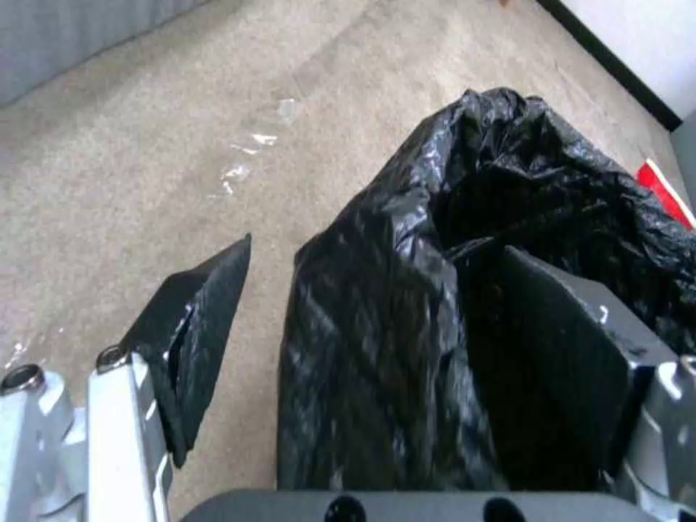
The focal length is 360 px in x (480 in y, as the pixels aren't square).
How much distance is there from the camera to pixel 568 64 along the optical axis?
4.123ft

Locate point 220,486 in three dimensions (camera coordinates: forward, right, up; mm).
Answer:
(309, -113, -151)

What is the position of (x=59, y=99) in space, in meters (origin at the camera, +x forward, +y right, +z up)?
(0.380, -0.316, 0.130)

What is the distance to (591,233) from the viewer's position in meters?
0.218

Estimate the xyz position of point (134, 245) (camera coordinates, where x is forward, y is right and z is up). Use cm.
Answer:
(35.7, -21.9, 1.0)

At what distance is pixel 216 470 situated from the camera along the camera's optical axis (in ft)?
1.027

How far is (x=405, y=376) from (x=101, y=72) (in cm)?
48.4

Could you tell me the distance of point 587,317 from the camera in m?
0.083

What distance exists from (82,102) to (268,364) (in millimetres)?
304

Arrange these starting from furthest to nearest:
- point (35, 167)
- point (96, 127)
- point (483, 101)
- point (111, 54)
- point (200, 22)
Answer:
point (200, 22) > point (111, 54) > point (96, 127) > point (35, 167) > point (483, 101)

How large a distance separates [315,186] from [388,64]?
0.335 m

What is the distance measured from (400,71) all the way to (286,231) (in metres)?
0.426

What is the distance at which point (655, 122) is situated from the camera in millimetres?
1455

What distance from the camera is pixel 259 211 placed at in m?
0.440

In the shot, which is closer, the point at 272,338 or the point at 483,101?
the point at 483,101

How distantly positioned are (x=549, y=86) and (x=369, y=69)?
70.7 centimetres

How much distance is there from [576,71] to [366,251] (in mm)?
1498

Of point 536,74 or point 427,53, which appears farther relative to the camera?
point 536,74

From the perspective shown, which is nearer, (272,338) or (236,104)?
(272,338)

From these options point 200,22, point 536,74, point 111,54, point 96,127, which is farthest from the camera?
point 536,74

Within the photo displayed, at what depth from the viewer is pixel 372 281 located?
108 millimetres

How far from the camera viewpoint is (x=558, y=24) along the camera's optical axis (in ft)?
4.629

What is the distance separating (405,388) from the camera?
9.8 centimetres
